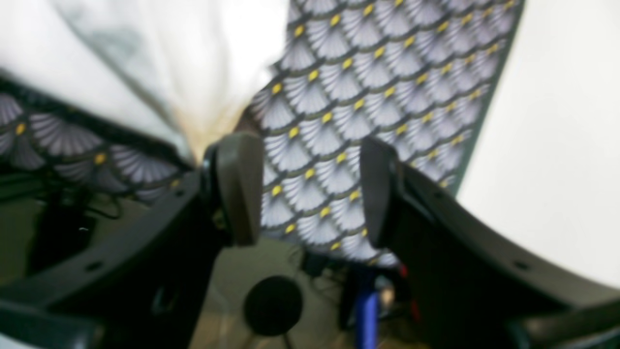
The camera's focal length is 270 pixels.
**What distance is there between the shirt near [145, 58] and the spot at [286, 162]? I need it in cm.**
approx. 9.7 centimetres

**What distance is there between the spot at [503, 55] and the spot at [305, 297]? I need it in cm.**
approx. 92.1 centimetres

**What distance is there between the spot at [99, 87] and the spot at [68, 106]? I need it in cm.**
approx. 1.9 centimetres

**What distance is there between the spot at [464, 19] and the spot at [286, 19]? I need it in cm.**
approx. 14.7 centimetres

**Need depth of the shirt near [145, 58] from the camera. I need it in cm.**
approx. 14.1 centimetres

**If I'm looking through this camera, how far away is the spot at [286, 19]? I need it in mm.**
approx. 170 millimetres

